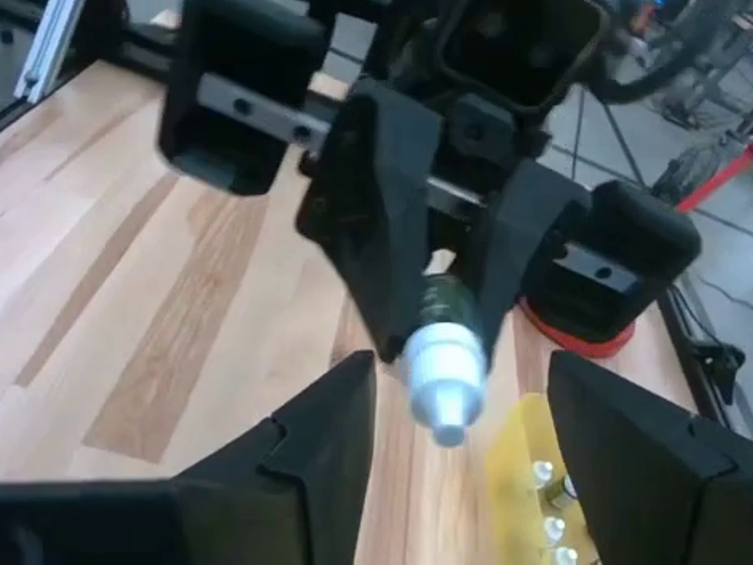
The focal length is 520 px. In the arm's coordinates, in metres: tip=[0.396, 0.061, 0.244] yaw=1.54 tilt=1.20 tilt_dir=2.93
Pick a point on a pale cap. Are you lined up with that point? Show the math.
Pale cap: pixel (442, 371)
Going straight down, the gripper lands at: (463, 369)
Error right in the image ~ -0.007 m
Error up in the image ~ -0.005 m
Image right, in the arm's axes = (cos(yaw), sin(yaw)) = (cos(1.54), sin(1.54)) = (0.031, 1.000)
Image up, in the arm's axes = (-sin(yaw), cos(yaw)) = (-1.000, 0.031)
Move = error right * image right + error up * image up = -0.007 * (0.031, 1.000) + (-0.005) * (-1.000, 0.031) = (0.005, -0.007) m
Target = tip + move = (0.396, 0.061) + (0.005, -0.007) = (0.401, 0.054) m
Distance to move = sqrt(0.005**2 + (-0.007)**2) = 0.009 m
Lined up (within 0.02 m)? 0.009 < 0.02, so yes
